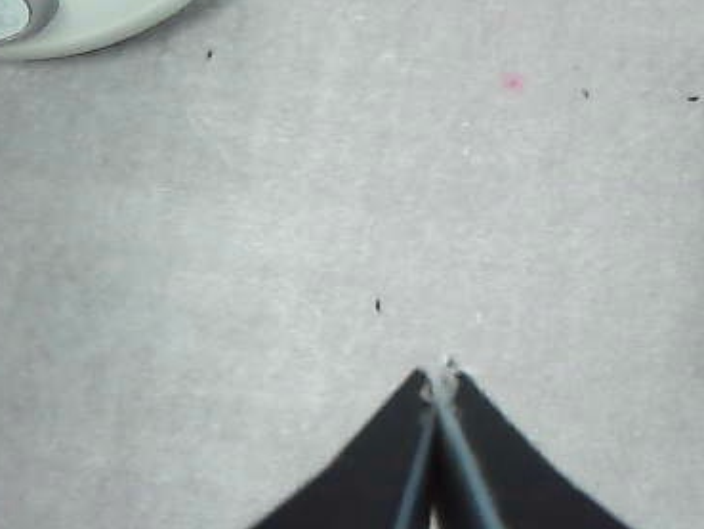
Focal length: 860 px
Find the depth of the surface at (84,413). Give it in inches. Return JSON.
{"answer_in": 15.9}
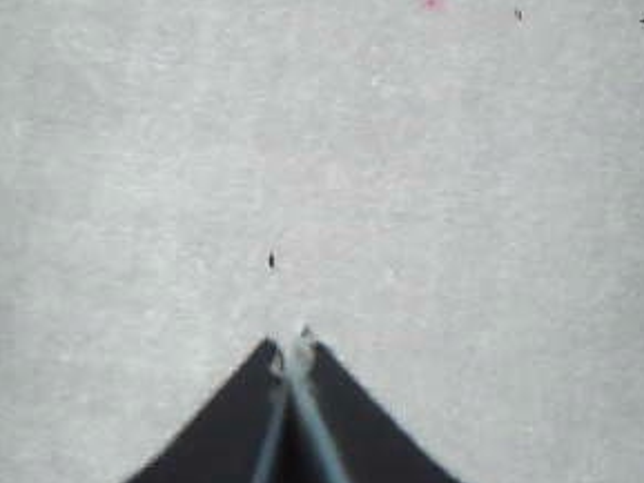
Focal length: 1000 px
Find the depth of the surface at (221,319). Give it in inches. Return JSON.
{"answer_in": 15.5}
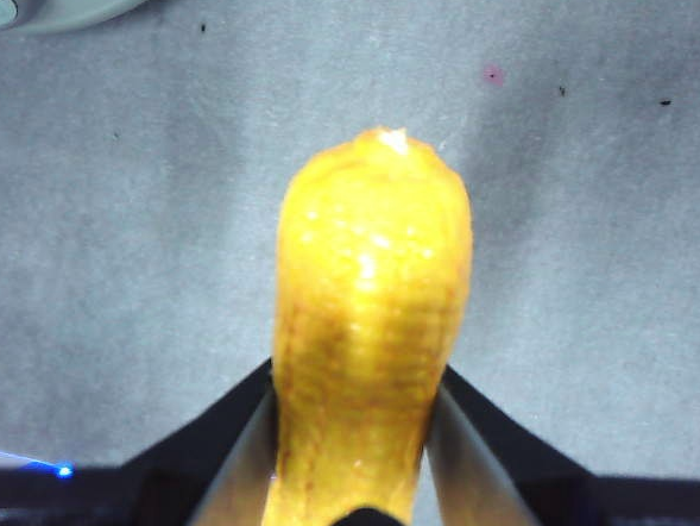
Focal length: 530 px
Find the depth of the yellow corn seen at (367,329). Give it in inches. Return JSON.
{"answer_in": 3.7}
